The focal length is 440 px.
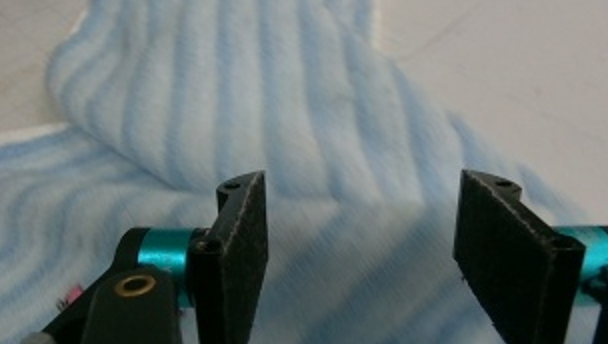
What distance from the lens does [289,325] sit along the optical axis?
0.137 metres

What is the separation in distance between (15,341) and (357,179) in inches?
4.95

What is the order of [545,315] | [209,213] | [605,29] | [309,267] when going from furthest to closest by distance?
[605,29], [209,213], [309,267], [545,315]

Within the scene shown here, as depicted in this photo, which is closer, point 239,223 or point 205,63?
point 239,223

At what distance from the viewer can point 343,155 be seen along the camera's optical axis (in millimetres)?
176

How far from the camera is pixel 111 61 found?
0.747 ft

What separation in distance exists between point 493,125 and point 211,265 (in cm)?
16.0

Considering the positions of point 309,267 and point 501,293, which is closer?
point 501,293

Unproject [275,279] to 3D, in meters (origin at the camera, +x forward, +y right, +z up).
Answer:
(0.137, -0.009, -0.034)

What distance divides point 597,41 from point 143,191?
0.776 feet

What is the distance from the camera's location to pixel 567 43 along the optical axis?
22.5 centimetres

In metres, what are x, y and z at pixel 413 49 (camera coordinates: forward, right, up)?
(0.229, 0.057, 0.064)

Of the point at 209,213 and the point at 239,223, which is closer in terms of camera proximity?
the point at 239,223

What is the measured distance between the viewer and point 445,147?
177 millimetres

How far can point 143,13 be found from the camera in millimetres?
250

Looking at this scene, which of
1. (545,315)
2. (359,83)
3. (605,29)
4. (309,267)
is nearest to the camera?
(545,315)

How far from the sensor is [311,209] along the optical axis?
158 mm

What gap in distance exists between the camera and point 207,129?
190 millimetres

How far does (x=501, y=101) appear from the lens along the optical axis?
0.201 m

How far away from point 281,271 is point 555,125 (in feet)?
0.456

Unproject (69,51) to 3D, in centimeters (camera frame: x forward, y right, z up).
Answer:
(23.6, -12.4, 6.4)

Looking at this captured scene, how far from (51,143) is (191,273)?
15.8 centimetres

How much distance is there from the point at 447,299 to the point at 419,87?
0.106 m
